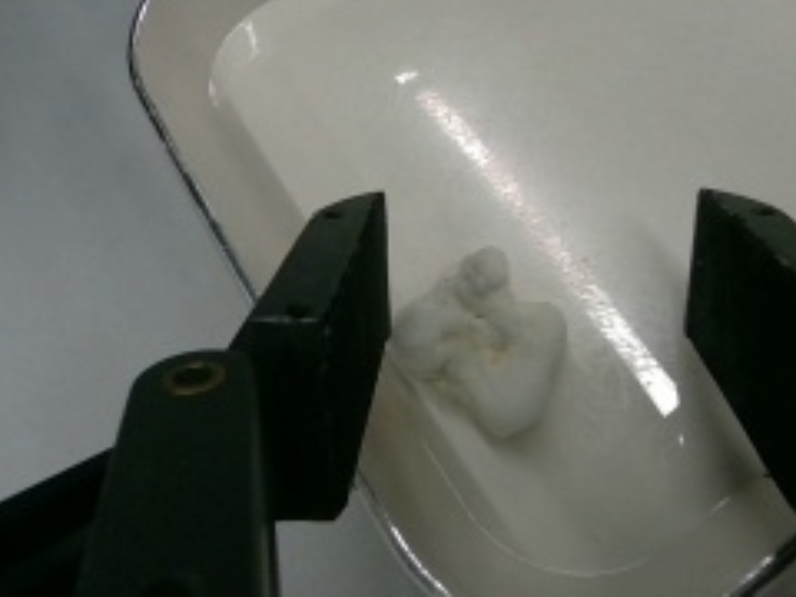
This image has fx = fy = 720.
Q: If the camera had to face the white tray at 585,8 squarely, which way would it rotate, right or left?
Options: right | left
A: right
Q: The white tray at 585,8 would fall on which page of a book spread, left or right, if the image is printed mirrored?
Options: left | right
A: left
